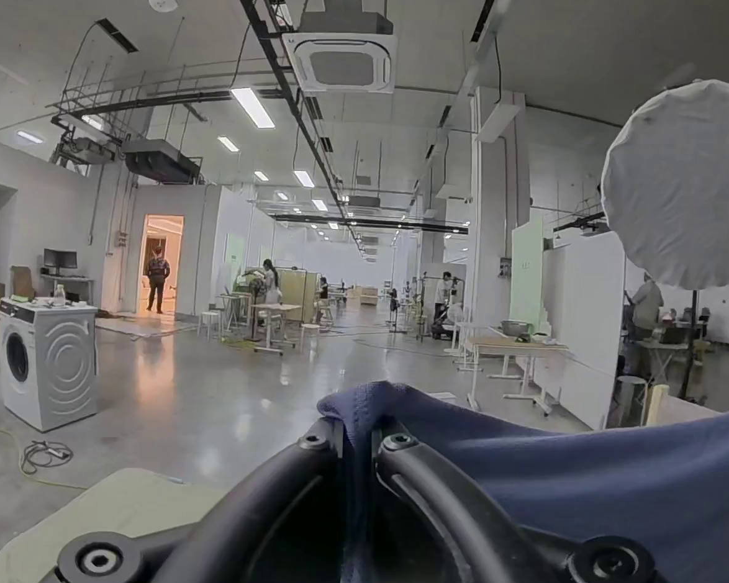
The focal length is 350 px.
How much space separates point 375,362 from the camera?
5.38 m

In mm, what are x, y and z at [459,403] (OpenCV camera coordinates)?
(1010, 1203, 3574)

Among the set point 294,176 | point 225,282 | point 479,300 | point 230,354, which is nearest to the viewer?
point 230,354

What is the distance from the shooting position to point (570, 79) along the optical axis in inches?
191.69

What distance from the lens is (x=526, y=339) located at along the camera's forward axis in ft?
11.58

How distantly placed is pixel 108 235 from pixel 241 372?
4.62m

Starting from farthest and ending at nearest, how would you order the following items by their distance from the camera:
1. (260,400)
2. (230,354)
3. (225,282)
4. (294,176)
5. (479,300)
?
(294,176) → (225,282) → (479,300) → (230,354) → (260,400)

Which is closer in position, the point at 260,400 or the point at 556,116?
the point at 260,400

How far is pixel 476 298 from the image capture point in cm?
585.8

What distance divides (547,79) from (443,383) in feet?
18.05

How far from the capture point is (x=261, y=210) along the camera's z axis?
791.3 centimetres

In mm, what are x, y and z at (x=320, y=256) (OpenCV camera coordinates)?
(-999, -779, 7888)

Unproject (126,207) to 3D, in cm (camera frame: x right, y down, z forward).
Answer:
(-516.0, -174.1, 640.8)

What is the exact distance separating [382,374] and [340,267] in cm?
373.5

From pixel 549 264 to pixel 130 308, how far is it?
774.8 centimetres

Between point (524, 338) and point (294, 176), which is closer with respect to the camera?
point (524, 338)

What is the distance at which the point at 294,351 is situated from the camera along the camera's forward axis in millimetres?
5610

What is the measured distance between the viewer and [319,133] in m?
7.96

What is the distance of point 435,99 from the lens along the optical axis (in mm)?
6359

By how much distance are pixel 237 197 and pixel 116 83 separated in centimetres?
387.4

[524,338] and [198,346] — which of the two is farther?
[198,346]

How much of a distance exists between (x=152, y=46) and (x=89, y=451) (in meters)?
6.48

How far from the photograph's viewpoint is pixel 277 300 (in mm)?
6573
